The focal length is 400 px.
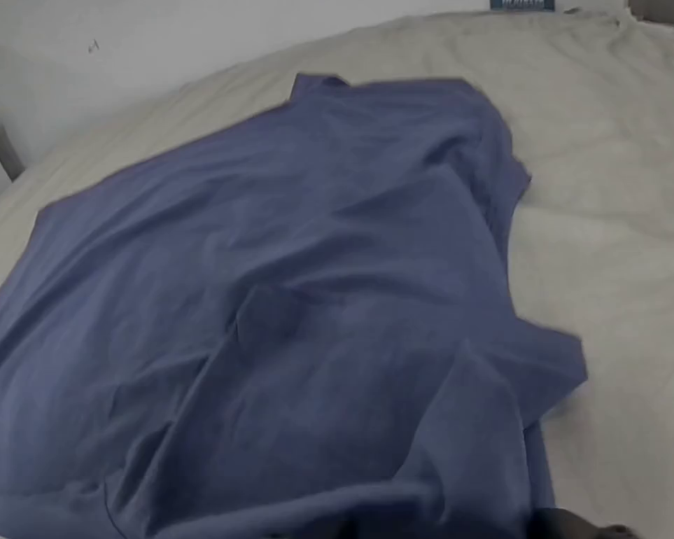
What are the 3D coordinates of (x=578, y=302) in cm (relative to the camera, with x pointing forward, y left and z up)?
(17.6, -12.2, -1.4)

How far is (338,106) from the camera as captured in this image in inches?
15.80

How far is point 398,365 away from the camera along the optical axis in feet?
0.60

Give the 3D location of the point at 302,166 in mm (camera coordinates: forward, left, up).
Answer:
(352, 33, 90)

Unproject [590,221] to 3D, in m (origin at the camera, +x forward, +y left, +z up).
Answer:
(0.214, -0.155, 0.036)

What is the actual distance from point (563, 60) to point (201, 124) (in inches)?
20.26

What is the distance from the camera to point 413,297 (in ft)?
0.68

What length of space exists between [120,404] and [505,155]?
32.0 centimetres

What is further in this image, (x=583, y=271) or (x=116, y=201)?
(x=116, y=201)

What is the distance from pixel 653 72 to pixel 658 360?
0.45 meters

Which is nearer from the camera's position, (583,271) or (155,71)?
(583,271)

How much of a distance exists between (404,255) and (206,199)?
22.1 cm

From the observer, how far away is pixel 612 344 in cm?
15.4

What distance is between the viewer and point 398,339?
192mm

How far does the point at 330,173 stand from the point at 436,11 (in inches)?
36.41

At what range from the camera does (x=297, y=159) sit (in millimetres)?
365

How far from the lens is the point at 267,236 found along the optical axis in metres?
0.29

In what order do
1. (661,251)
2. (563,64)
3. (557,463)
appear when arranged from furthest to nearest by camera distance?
(563,64) → (661,251) → (557,463)

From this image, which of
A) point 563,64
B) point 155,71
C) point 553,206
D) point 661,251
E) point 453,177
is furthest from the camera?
point 155,71

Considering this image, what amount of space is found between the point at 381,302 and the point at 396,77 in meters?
0.39

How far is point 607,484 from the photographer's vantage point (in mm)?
112

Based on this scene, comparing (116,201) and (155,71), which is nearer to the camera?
(116,201)

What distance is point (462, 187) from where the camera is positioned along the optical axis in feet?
0.83
